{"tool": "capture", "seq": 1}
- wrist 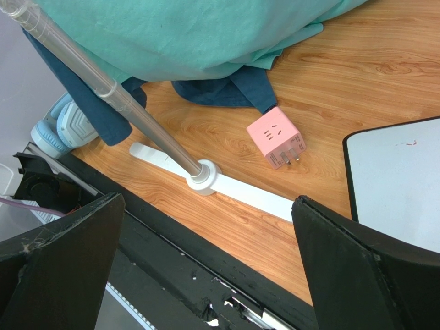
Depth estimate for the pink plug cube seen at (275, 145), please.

42.1 cm.

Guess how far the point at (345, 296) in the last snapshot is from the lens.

9.2 cm.

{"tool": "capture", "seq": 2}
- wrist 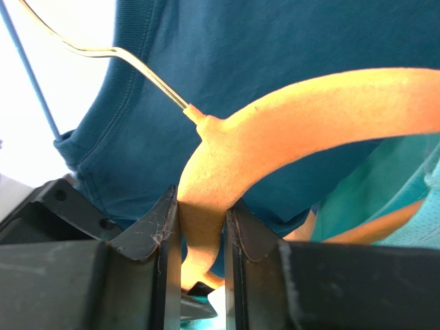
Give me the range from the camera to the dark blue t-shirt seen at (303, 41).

18.7 cm.

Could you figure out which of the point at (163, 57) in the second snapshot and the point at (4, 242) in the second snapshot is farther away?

The point at (163, 57) in the second snapshot.

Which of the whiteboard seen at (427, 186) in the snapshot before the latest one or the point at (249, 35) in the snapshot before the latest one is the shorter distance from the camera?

The whiteboard seen at (427, 186) in the snapshot before the latest one.

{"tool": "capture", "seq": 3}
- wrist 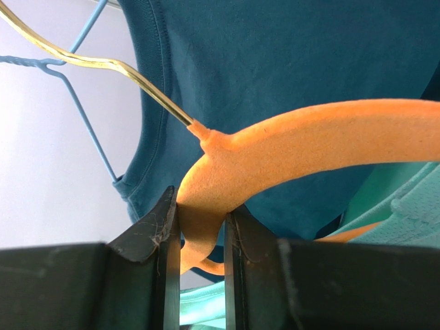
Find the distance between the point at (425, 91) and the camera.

34.6 cm.

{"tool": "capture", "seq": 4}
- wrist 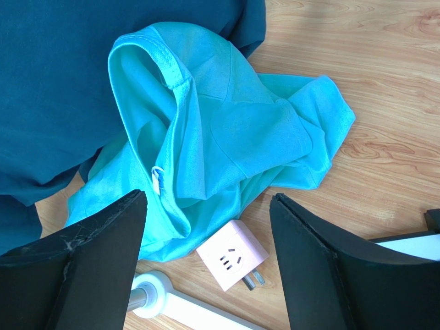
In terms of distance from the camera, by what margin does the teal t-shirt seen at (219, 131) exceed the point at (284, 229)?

20.5 cm.

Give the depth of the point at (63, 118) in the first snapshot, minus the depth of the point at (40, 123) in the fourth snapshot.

35.6 cm.

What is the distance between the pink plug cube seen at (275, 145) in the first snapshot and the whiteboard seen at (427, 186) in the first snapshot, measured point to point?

18.5 cm.

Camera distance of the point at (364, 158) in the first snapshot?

35.9 cm.

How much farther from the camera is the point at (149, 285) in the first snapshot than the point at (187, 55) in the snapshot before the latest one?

24.5 cm.

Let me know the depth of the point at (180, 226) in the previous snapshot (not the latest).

9.6 cm.

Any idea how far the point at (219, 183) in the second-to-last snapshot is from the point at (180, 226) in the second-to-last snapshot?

2.3 cm.

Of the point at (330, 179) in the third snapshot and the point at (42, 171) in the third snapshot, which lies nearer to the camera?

The point at (330, 179) in the third snapshot.

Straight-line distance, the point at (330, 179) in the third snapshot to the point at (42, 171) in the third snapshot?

63.4 cm.

